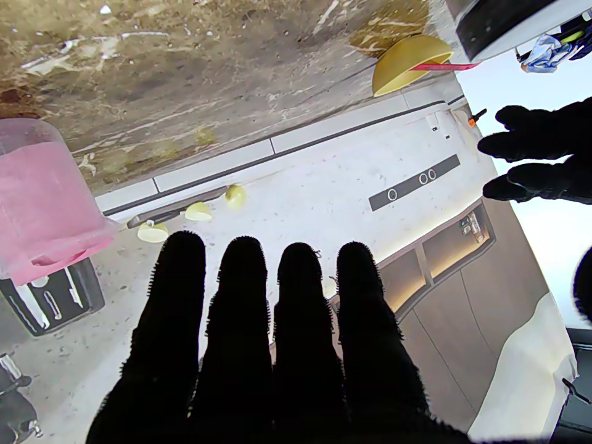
<question>Not the pixel distance, the real one: how far is pixel x=448, y=265 from pixel x=143, y=141? Give it in inches. No need to be exact. Format: JSON</question>
<answer>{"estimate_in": 34}</answer>
<question>Is the separation between pixel x=143, y=141 and the camera under 30 inches? Format: JSON</question>
<answer>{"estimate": true}</answer>
<question>Depth of pixel x=83, y=20 from the viewer? Give it in inches. No need to be exact. Format: JSON</question>
<answer>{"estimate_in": 6}</answer>
<question>How far are pixel x=22, y=53 and pixel x=229, y=145 from each other? Give it in inches. No need to be exact. Format: JSON</question>
<answer>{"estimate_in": 14}</answer>
<question>I need the actual distance from pixel x=83, y=20 to pixel x=450, y=116, not the on-screen one. Give it in inches. No need to be exact. Format: JSON</question>
<answer>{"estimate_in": 42}</answer>
<question>Estimate the distance from the camera to pixel x=123, y=83. Give it in inches. No need to be exact. Format: JSON</question>
<answer>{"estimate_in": 9}</answer>
